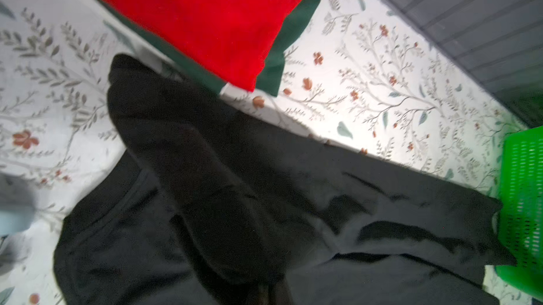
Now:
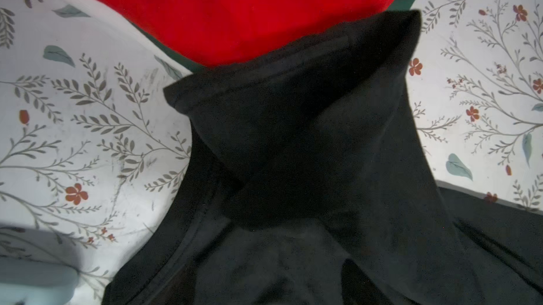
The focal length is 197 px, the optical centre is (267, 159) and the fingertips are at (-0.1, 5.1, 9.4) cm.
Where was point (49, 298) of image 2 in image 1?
[11, 221]
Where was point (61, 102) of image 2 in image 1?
[2, 52]
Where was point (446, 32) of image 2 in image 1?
[338, 37]
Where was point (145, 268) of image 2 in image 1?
[104, 201]
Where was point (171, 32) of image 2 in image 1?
[127, 3]
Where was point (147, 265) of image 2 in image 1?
[106, 198]
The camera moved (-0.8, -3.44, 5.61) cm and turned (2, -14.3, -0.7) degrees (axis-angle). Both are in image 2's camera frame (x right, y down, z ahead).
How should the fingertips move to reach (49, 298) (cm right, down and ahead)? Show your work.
Match in image 1: (11, 221)
Lens distortion: small
Corrected for the turn = (11, 221) rotated by (-2, 14.3, 0.7) degrees = (110, 211)
Disparity in y = 211 - 298 = -87 px
Pixels from centre = 211 - 159 = 52 px
Depth = (focal length * move down - pixels from centre * move ahead) / disparity = (197 * (-3.44) - 52 * 5.61) / (-87) = (-677.68 - 291.72) / (-87) = -969.4 / (-87) = 11.1 cm
Right of the camera: about -12.4 cm
Down from the camera: about 7.3 cm
From the fingertips = (right, down, depth) - fingertips = (-12.4, 7.3, 11.1) - (-0.1, 5.1, 9.4) = (-12.3, 2.2, 1.7) cm
Between the fingers? no
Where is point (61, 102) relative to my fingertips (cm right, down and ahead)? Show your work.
Match in image 1: (2, 52)
Lens distortion: small
Corrected for the turn = (2, 52) rotated by (-2, 14.3, 0.7) degrees = (110, 82)
Disparity in x = 110 - 61 = 49 px
Pixels from centre = 110 - 267 = -157 px
Depth = (focal length * move right - pixels from centre * move ahead) / disparity = (197 * (-0.8) - (-157) * 5.61) / 49 = (-157.6 - (-880.77)) / 49 = 723.17 / 49 = 14.8 cm
Right of the camera: about -15.6 cm
Down from the camera: about -4.1 cm
From the fingertips = (right, down, depth) - fingertips = (-15.6, -4.1, 14.8) - (-0.1, 5.1, 9.4) = (-15.5, -9.2, 5.4) cm
Between the fingers? no
